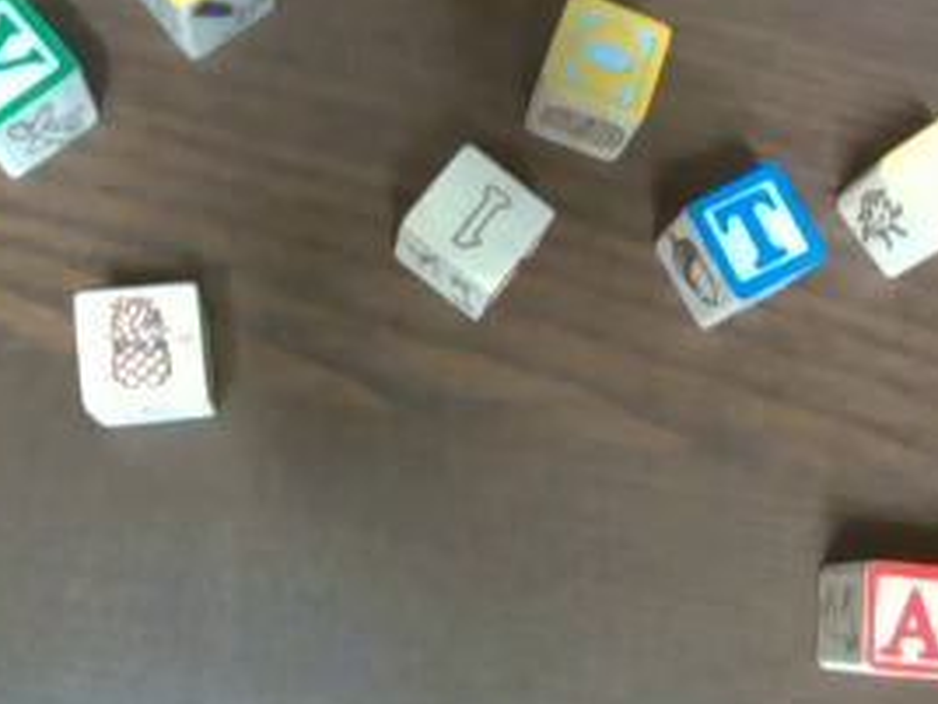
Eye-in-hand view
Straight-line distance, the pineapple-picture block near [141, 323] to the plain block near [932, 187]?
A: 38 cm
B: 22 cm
B: 22 cm
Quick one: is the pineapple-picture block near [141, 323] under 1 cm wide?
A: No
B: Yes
A: No
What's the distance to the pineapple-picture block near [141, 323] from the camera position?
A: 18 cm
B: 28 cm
B: 28 cm
